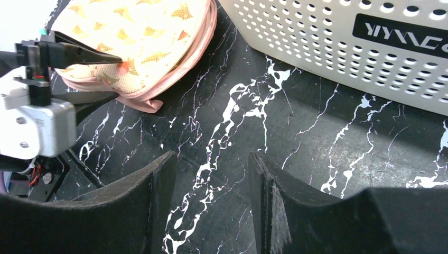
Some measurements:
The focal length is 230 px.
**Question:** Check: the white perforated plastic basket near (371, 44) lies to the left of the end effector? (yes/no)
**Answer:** No.

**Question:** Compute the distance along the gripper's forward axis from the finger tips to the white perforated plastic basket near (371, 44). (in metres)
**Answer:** 0.047

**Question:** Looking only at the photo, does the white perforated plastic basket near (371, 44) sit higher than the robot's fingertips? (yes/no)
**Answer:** Yes.

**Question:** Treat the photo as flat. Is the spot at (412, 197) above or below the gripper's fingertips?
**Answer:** Below.

